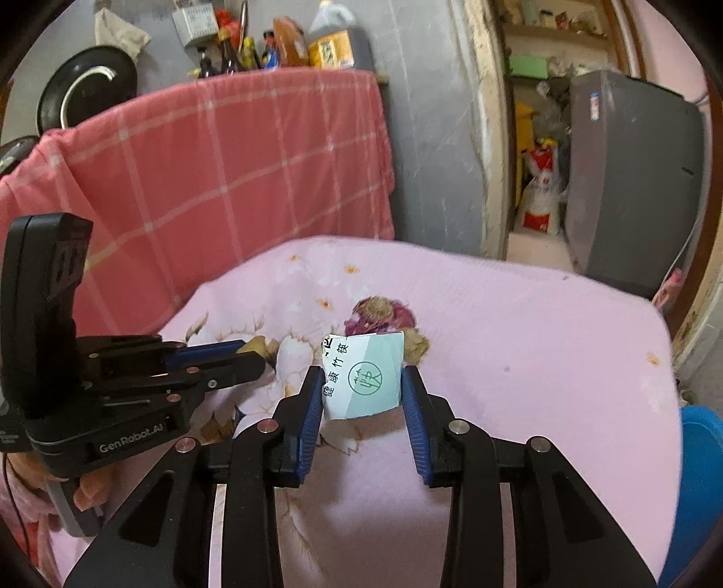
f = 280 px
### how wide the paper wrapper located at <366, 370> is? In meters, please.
about 0.033 m

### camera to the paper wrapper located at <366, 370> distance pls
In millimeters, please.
about 115 mm

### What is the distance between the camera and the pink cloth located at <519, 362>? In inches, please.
about 5.6 in

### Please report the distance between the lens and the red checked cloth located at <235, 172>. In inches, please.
about 11.4 in

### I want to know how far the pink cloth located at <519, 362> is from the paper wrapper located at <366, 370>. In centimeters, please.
about 9.6 cm

